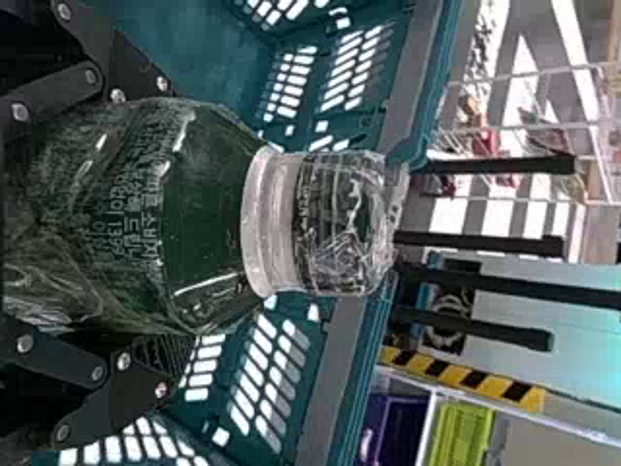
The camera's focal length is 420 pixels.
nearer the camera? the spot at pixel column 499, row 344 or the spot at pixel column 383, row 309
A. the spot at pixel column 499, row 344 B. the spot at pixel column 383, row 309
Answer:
B. the spot at pixel column 383, row 309
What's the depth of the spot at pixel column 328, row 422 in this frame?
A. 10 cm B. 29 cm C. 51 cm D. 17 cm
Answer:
B. 29 cm
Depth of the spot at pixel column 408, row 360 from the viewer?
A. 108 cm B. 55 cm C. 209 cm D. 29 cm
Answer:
C. 209 cm
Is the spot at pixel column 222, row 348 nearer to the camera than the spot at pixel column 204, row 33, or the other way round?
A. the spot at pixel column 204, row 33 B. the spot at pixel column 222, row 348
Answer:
B. the spot at pixel column 222, row 348
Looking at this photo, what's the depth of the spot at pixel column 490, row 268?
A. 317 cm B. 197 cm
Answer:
B. 197 cm
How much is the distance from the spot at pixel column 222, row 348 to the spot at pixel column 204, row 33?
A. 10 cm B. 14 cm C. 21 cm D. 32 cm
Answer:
D. 32 cm
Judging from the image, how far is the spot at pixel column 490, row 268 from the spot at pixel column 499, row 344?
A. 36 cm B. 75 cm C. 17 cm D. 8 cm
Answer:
A. 36 cm
